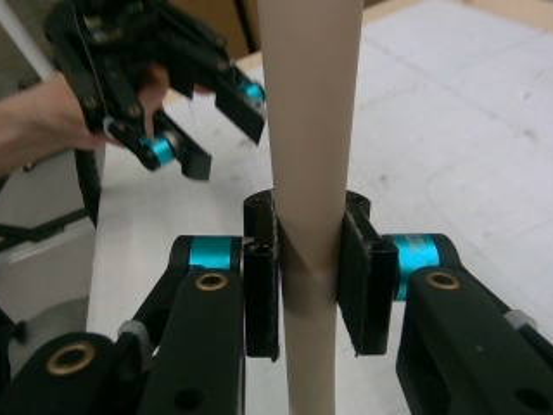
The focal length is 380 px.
As far as I can tell, the spot at column 19, row 114 is 285 mm from the camera.
As far as I can tell, the spot at column 550, row 261 is 225 mm from the camera.
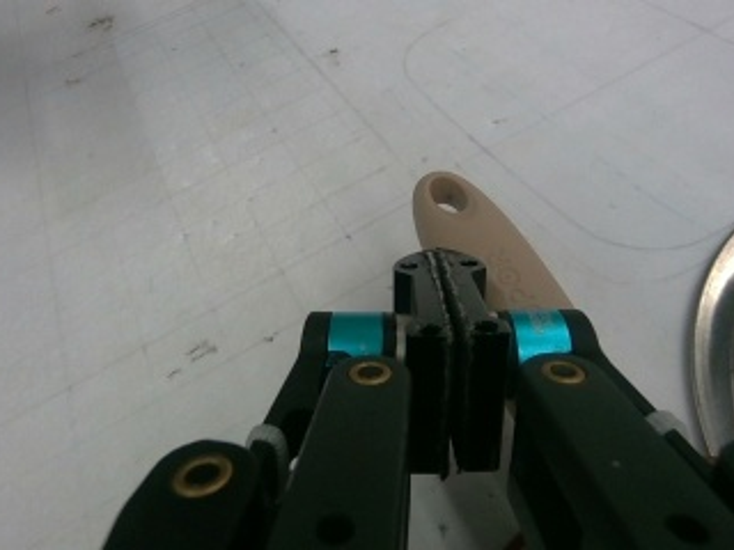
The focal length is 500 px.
As far as I can tell, the spot at column 202, row 53 is 246 mm from the camera.
As far as I can tell, the spot at column 560, row 118 is 172 mm from the camera.
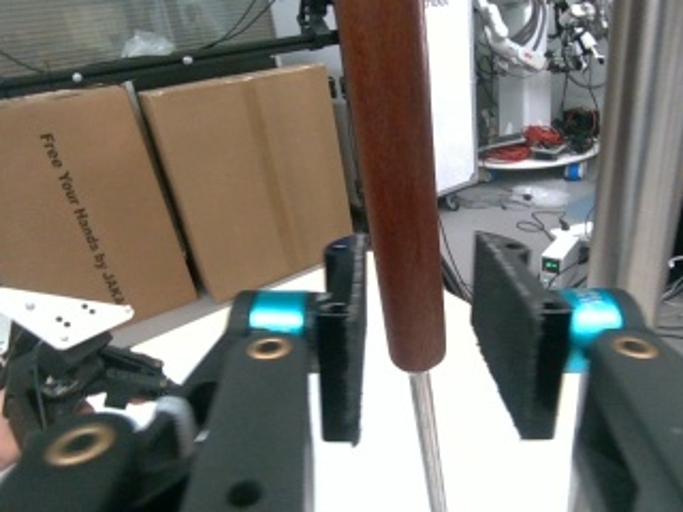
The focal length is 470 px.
As far as I can tell, the spot at column 376, row 455 is 442 mm from the camera.
As far as I can tell, the spot at column 159, row 261 is 2034 mm from the camera.
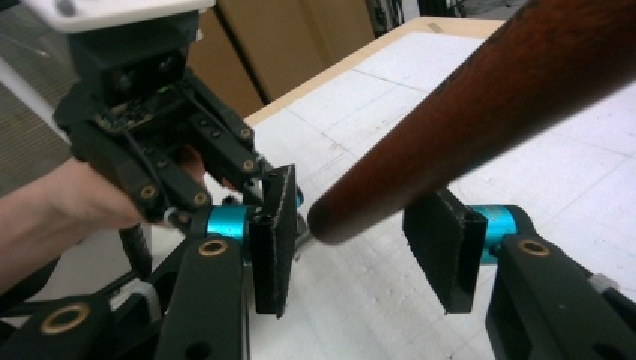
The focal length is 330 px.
As far as I can tell, the spot at column 144, row 311 is 66 mm from the camera.
As far as I can tell, the spot at column 213, row 192 is 415 mm from the camera.
